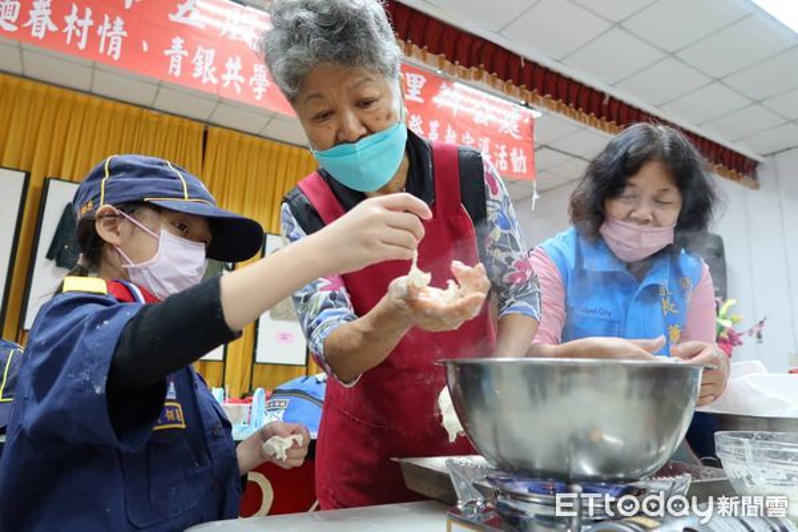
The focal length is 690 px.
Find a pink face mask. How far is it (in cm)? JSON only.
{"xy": [168, 264], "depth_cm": 98.7}
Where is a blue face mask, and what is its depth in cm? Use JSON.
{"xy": [366, 158], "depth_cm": 95.2}
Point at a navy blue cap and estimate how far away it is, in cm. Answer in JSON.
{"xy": [169, 197], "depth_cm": 97.9}
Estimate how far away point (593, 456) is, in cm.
63.7
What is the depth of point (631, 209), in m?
1.196
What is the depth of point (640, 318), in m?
1.162
